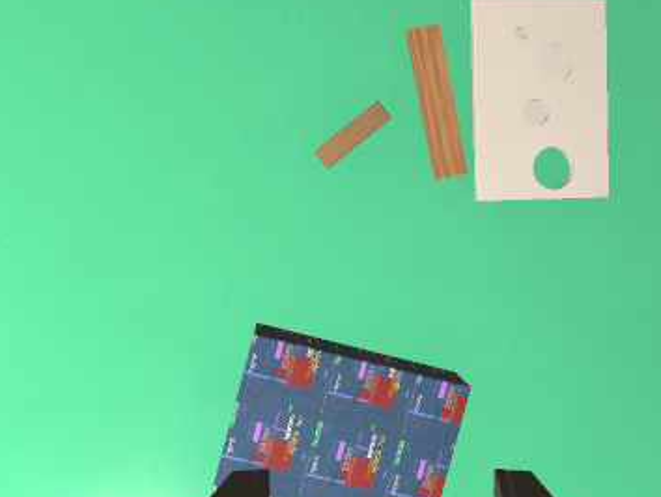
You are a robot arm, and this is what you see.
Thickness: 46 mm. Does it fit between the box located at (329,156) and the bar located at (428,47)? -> no
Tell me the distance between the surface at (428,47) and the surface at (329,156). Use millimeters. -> 100
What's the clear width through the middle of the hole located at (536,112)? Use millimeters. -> 18
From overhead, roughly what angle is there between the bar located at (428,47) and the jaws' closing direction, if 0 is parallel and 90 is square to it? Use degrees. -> 79
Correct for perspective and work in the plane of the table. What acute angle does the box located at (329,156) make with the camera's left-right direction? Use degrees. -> 39
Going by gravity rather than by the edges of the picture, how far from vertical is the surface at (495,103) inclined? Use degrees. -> 90
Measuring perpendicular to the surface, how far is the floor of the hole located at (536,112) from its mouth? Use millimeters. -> 7
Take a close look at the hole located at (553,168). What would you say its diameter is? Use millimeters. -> 29
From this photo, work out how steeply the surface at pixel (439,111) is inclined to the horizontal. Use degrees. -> 0
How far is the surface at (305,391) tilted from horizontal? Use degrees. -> 0
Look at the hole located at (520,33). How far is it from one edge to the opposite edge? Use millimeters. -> 9
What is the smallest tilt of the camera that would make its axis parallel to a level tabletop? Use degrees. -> 86
